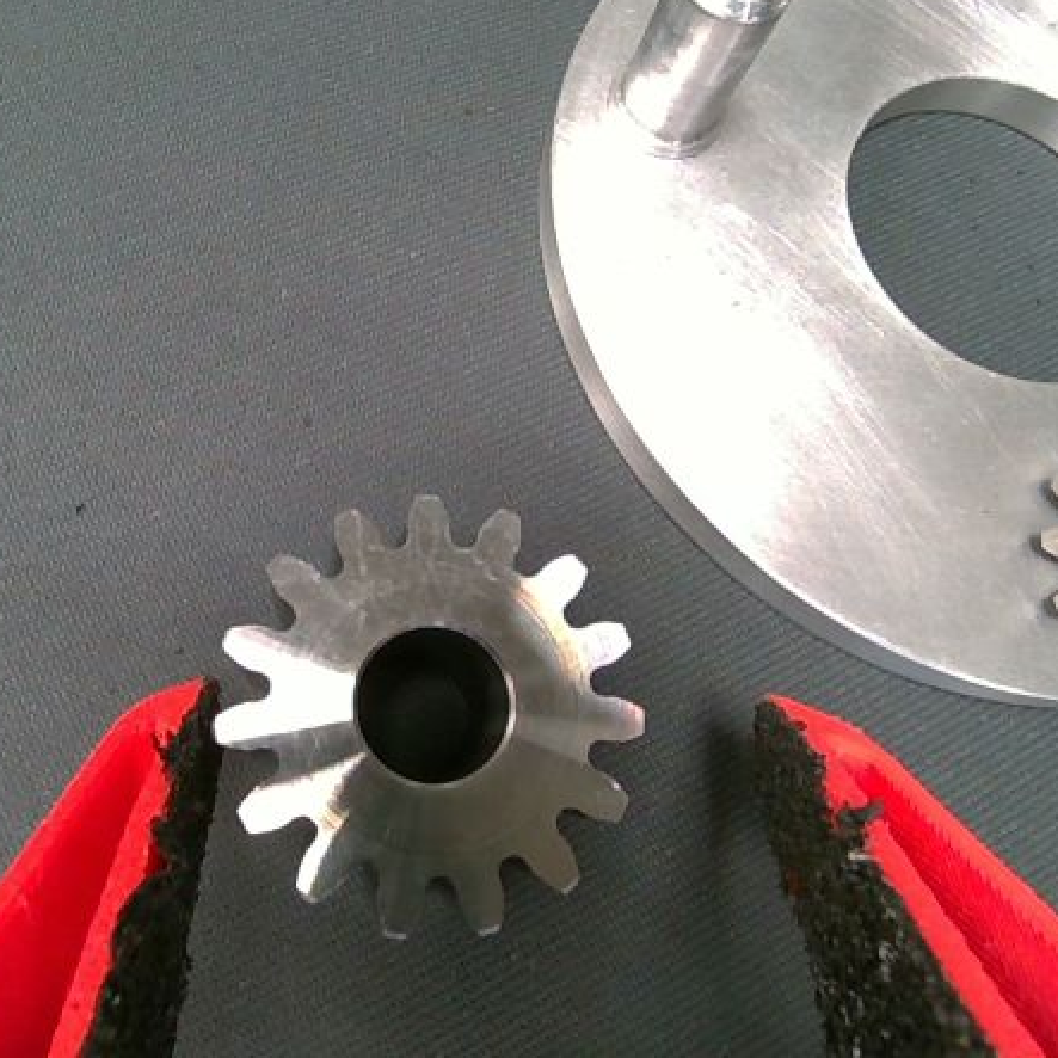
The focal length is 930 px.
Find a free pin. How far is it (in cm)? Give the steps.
Pixel: (703, 32)
Endpoints: (656, 11), (748, 66)
Apparent size = sqrt((748 - 656)^2 + (66 - 11)^2) = 107 px
True size ≈ 1.4 cm
Distance = focal length * true size / apparent size = 930 * 1.4 / 107 = 12.2 cm
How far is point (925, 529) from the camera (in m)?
0.119
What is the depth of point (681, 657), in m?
0.117
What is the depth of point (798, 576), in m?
0.116
